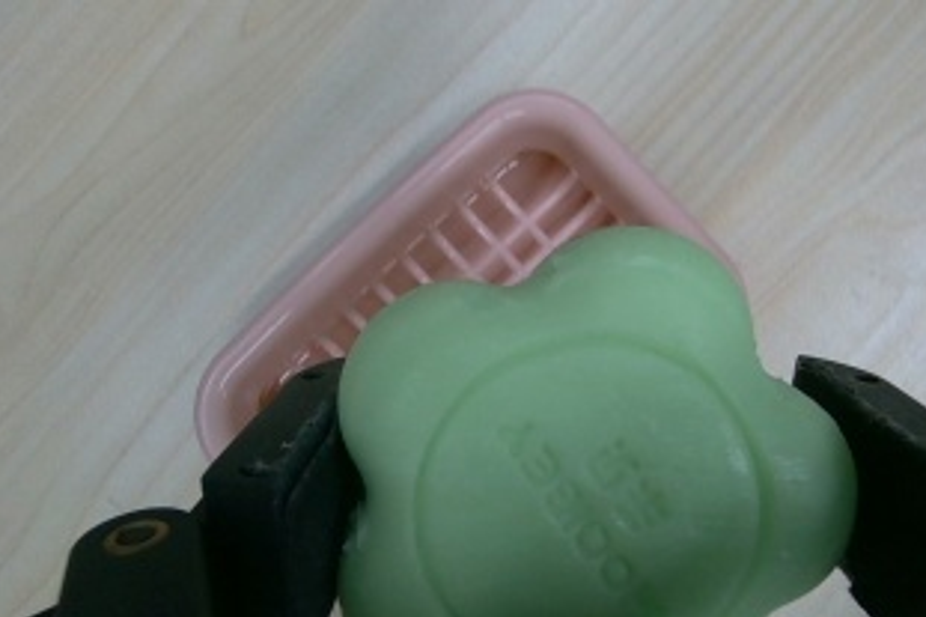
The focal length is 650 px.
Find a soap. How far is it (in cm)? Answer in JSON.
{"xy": [605, 511], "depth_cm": 7.1}
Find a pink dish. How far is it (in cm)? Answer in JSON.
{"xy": [531, 180], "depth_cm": 17.2}
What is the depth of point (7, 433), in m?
0.183
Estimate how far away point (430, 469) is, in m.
0.073
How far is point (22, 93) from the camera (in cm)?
18.2
